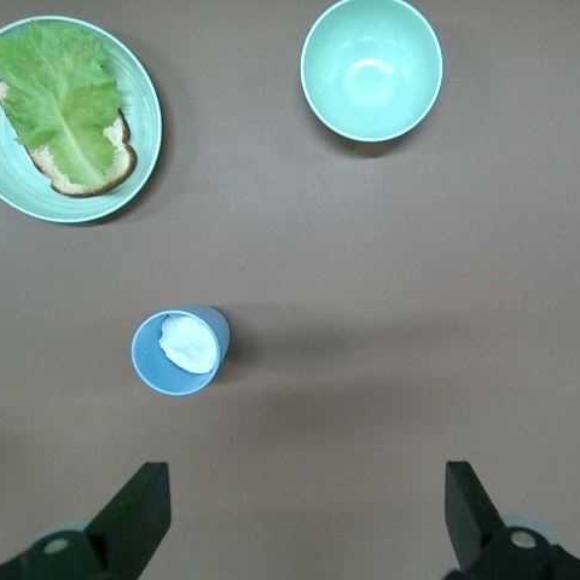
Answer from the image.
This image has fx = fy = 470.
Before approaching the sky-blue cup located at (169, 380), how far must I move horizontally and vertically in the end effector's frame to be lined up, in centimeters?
left: 15.4 centimeters, down: 4.5 centimeters
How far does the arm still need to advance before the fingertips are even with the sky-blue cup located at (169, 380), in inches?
11.3 inches
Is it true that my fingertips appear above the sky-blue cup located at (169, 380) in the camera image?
no
